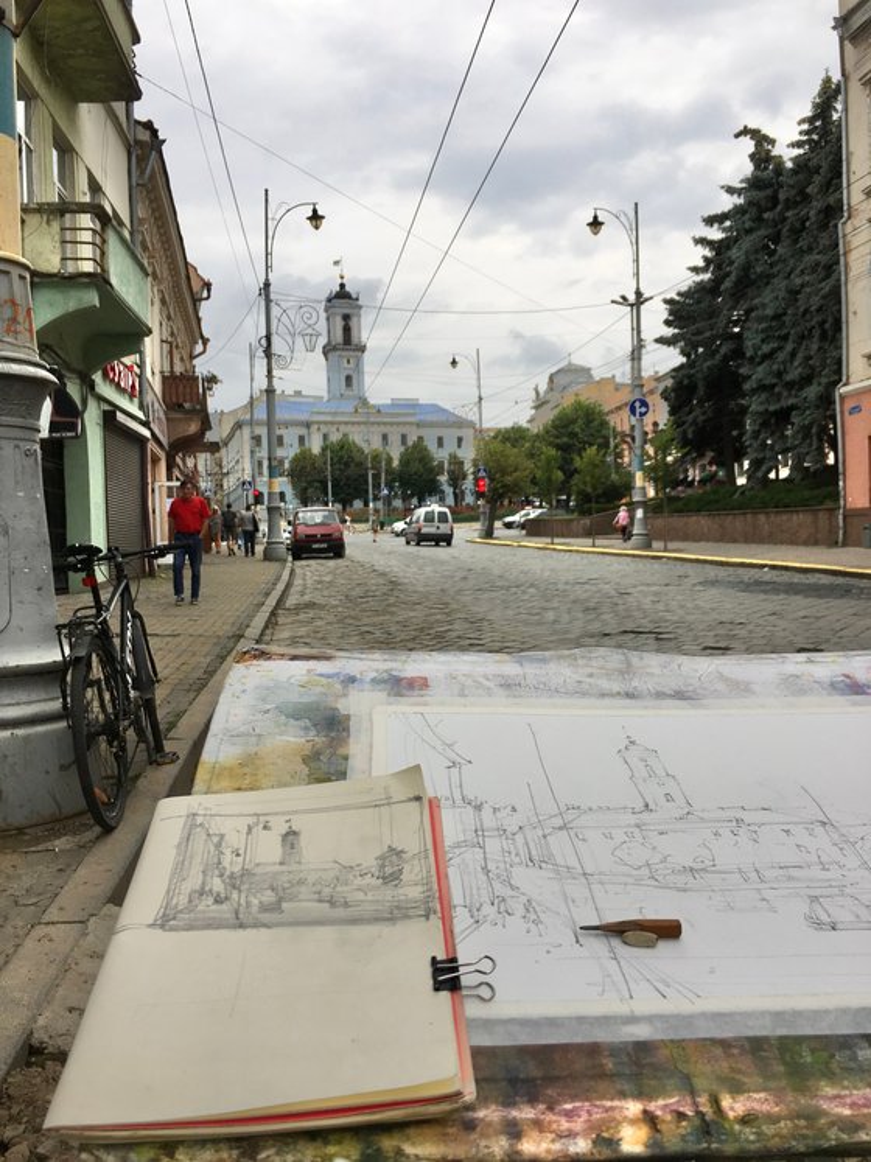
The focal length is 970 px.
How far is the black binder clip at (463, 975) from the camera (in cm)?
204.7
